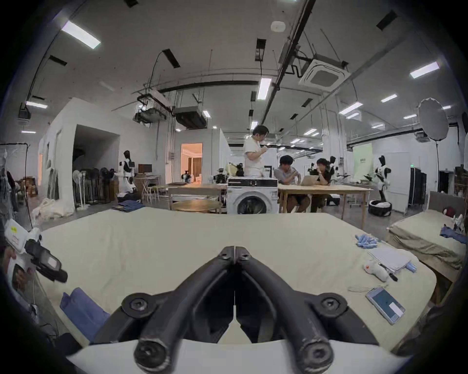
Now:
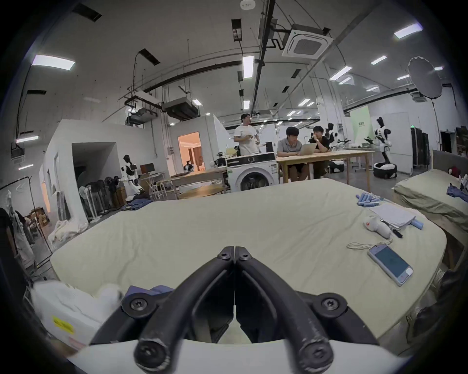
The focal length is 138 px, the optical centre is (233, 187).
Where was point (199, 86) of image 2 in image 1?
[212, 98]
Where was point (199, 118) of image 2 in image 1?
[205, 130]
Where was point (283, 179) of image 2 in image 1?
[281, 208]
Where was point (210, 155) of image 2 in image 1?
[209, 169]
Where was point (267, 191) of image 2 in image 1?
[267, 219]
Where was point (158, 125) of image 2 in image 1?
[165, 128]
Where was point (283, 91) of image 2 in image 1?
[291, 118]
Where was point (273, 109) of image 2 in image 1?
[278, 134]
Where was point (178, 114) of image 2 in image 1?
[186, 121]
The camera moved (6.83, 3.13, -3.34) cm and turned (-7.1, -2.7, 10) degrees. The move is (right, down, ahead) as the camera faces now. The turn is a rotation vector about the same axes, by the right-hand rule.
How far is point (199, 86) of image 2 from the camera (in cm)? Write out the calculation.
Same point in image 1: (212, 98)
Lens distortion: too large to triangulate
Estimated depth ≈ 639.5 cm
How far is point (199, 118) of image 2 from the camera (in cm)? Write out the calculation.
Same point in image 1: (205, 130)
Lens distortion: too large to triangulate
Estimated depth ≈ 613.3 cm
